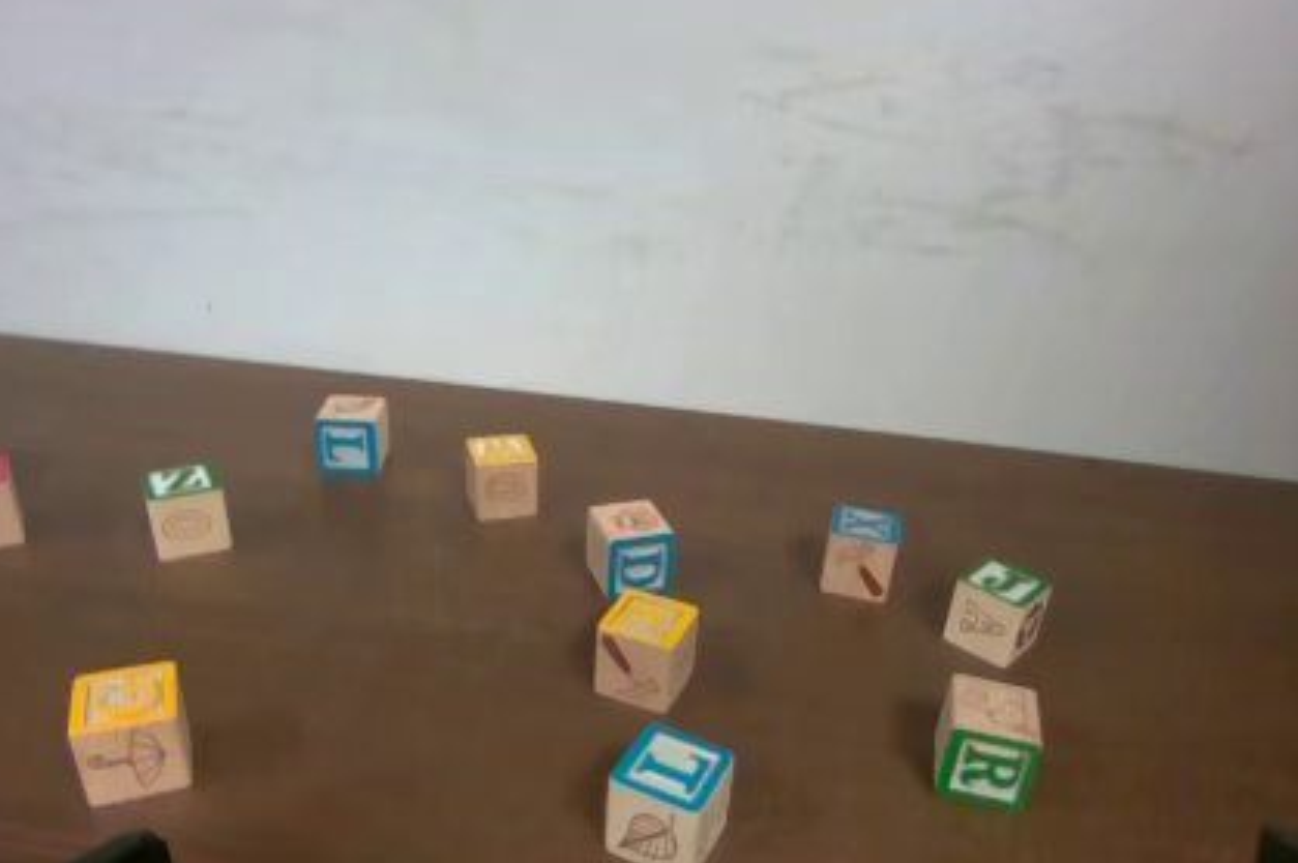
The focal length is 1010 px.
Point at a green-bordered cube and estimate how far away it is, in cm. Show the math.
Location: (989, 718)
Edges: (978, 801), (1003, 683)
Apparent span = sqrt((1003 - 978)**2 + (801 - 683)**2) = 121 px
True span ~ 4.3 cm
Depth = focal length * true span / apparent span = 1010 * 4.3 / 121 = 35.9 cm
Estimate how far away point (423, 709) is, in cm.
37.0
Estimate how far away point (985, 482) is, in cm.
57.8
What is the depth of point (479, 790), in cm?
33.8
